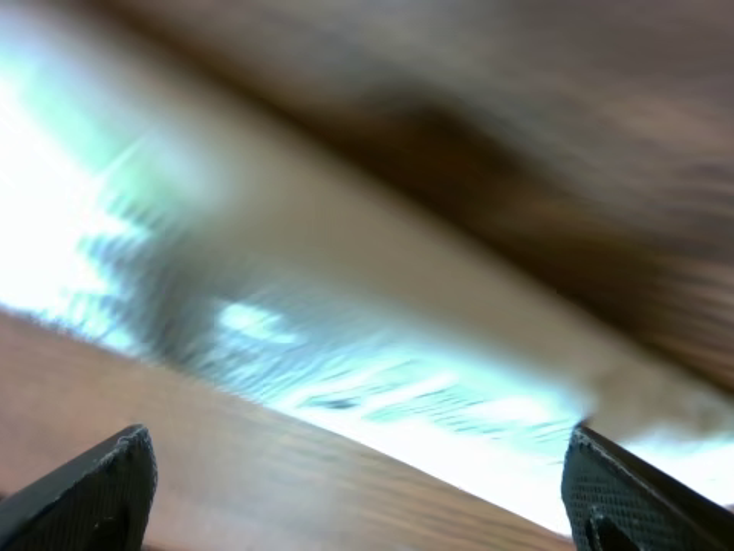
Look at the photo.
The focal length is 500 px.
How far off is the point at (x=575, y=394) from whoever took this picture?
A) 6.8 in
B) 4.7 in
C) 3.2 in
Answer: B)
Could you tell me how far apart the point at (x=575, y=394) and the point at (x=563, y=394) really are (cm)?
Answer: 0.3 cm
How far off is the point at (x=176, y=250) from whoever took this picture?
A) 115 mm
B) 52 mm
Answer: A)
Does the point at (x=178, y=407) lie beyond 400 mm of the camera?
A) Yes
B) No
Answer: B)
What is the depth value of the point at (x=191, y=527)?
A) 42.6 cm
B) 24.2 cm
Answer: B)
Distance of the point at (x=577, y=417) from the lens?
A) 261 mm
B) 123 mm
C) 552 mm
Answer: B)
